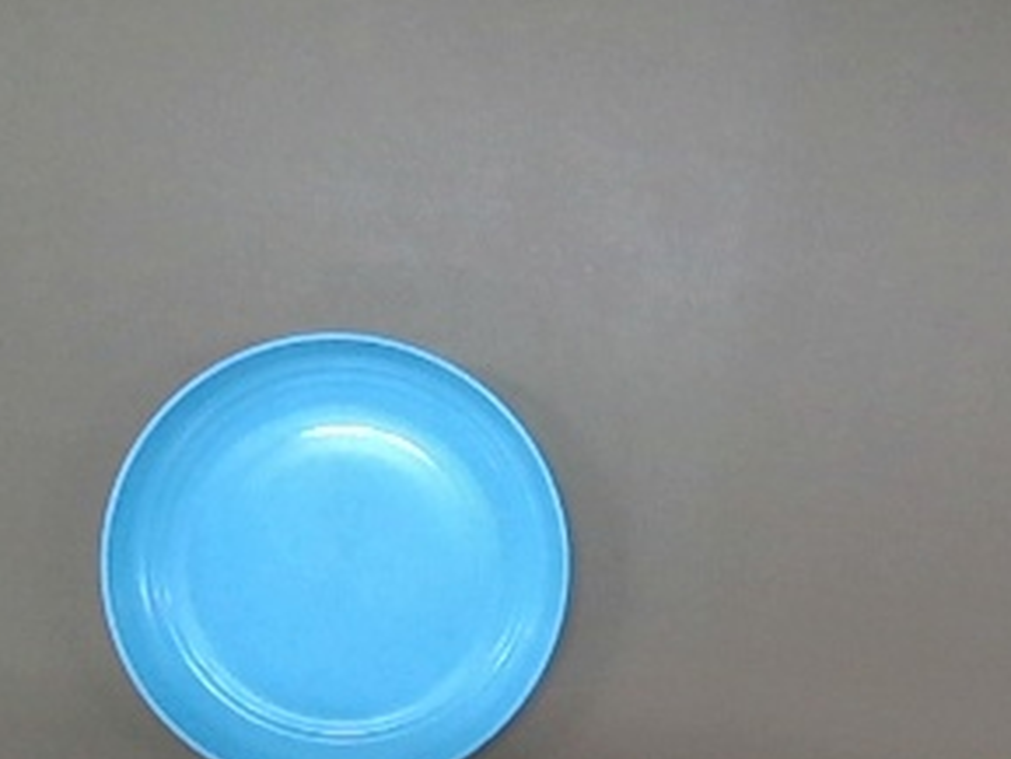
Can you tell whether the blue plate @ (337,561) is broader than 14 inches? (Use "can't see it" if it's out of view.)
No.

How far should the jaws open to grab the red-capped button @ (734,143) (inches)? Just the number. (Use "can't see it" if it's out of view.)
can't see it

